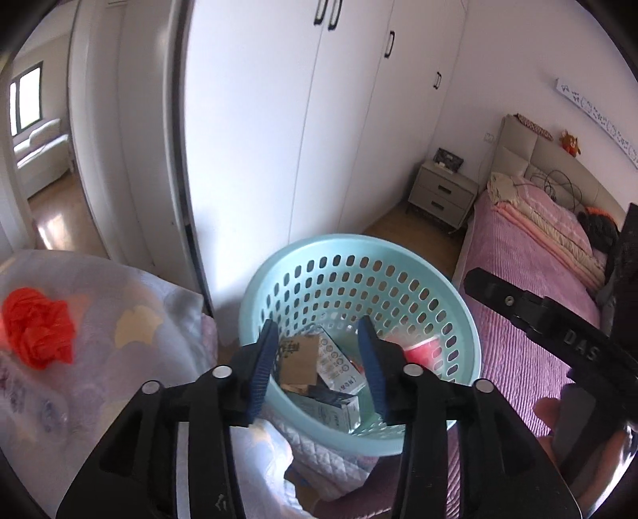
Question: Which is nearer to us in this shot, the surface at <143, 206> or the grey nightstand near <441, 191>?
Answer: The surface at <143, 206>

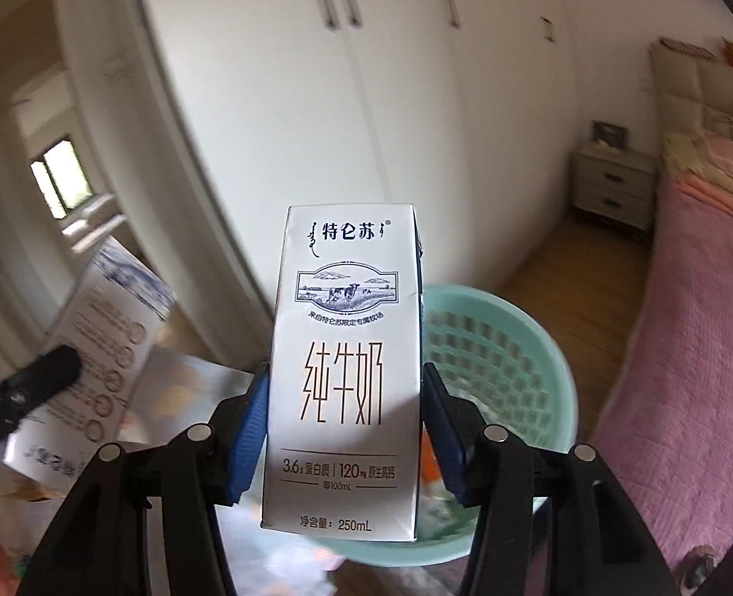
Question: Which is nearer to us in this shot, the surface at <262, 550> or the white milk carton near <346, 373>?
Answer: The white milk carton near <346, 373>

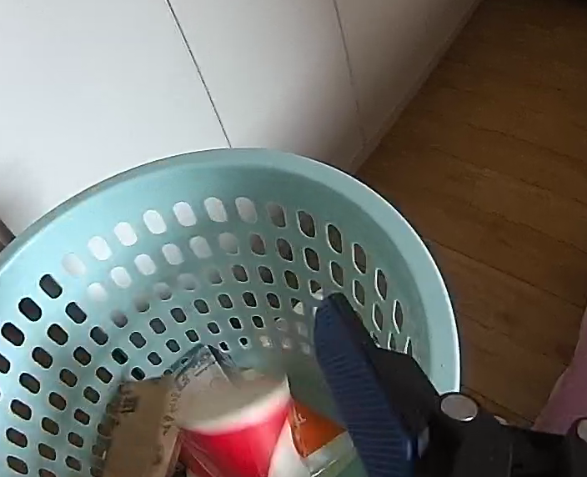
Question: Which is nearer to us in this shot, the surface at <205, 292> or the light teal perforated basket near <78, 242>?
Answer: The light teal perforated basket near <78, 242>

